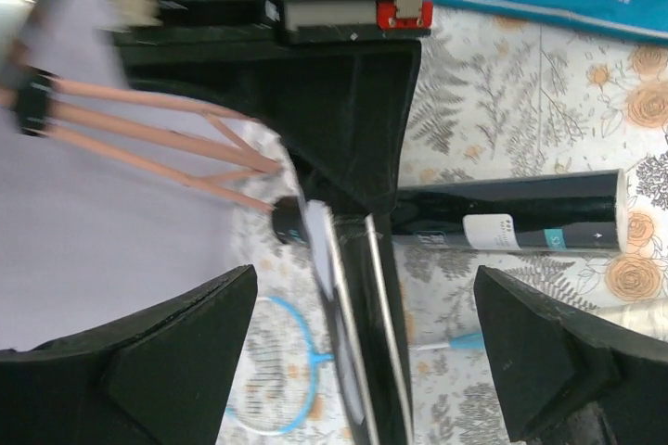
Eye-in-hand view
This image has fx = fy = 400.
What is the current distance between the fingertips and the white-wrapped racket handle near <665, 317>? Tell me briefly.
Roughly 10.5 inches.
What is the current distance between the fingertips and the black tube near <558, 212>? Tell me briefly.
Roughly 8.8 inches.
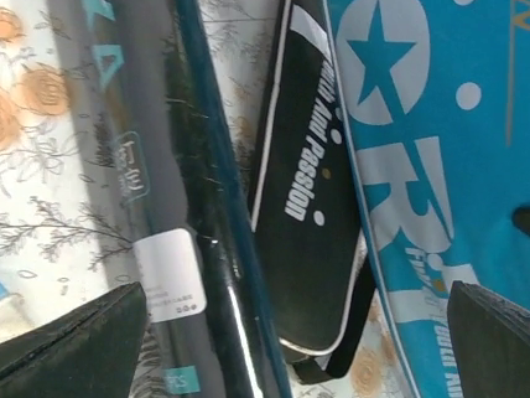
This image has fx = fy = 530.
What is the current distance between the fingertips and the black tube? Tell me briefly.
Roughly 5.6 inches.
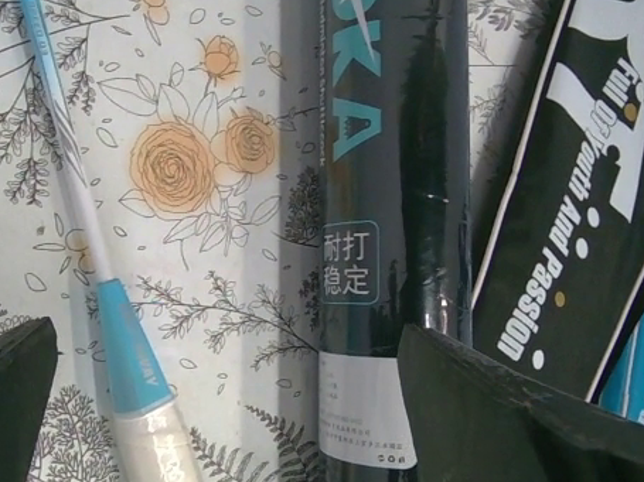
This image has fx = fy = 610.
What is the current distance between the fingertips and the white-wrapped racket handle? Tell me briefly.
Roughly 3.6 inches.
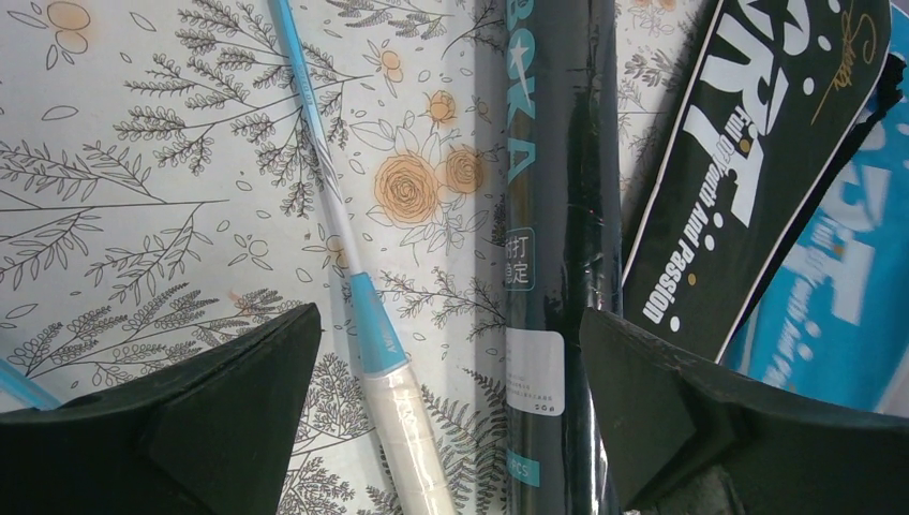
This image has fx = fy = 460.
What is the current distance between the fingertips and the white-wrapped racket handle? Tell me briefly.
Roughly 3.6 inches.
